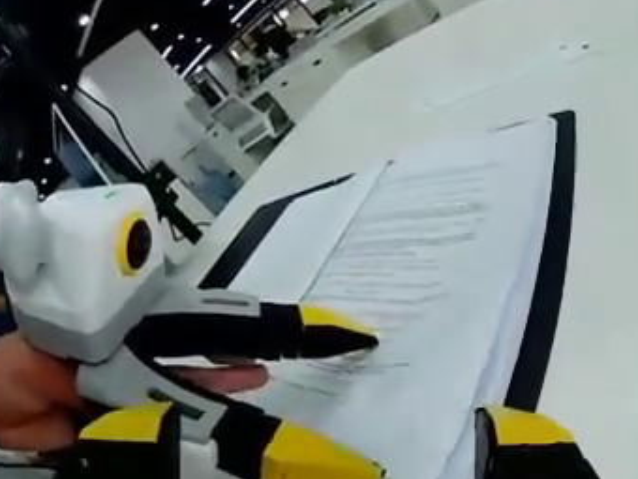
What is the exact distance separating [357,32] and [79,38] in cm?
328.8

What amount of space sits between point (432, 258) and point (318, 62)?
105.87 inches

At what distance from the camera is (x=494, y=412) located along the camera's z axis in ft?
0.453

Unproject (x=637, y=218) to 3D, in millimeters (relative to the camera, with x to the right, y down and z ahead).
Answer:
(177, -12, 169)

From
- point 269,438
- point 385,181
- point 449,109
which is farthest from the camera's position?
point 449,109

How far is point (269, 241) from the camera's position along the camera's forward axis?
501 mm

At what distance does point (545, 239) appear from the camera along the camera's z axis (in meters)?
0.208

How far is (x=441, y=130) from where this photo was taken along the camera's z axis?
0.412 meters

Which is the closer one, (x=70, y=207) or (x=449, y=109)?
(x=70, y=207)

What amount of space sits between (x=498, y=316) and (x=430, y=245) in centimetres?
9.0

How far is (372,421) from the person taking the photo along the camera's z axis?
185mm

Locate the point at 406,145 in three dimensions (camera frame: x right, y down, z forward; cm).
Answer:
(10.1, -10.9, 44.5)

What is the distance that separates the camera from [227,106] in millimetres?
3303

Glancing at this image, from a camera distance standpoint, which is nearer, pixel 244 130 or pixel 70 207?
pixel 70 207

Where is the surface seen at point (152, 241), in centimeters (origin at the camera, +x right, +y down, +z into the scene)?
(-7.9, 0.1, 17.8)

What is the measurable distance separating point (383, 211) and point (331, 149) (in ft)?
1.004

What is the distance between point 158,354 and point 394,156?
0.326 meters

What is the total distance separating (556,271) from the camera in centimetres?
18.8

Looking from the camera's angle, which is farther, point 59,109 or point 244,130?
point 244,130

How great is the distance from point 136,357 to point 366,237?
21.9 cm

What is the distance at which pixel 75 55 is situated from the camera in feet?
12.468

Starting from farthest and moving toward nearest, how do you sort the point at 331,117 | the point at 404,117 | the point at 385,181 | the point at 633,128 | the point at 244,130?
1. the point at 244,130
2. the point at 331,117
3. the point at 404,117
4. the point at 385,181
5. the point at 633,128

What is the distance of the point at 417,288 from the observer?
0.801ft
